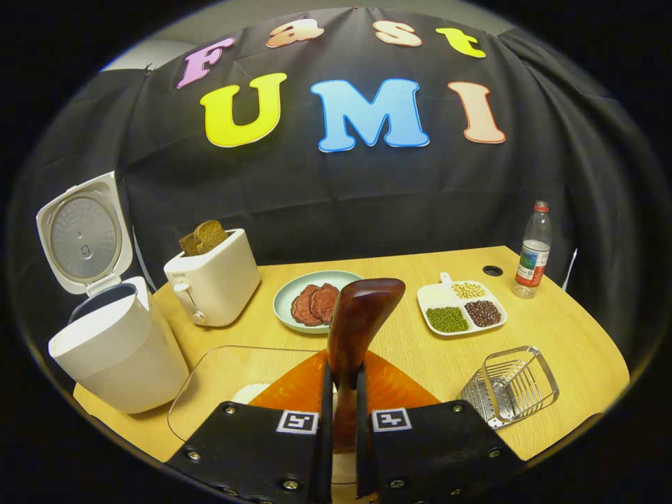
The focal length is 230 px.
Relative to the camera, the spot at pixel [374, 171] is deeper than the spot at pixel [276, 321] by 22 centimetres.
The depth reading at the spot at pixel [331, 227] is 71 centimetres.
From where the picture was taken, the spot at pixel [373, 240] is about 72 centimetres away.
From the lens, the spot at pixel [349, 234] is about 72 centimetres away.
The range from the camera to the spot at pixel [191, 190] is 67 centimetres.
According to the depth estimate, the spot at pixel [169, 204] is 68 centimetres from the camera.
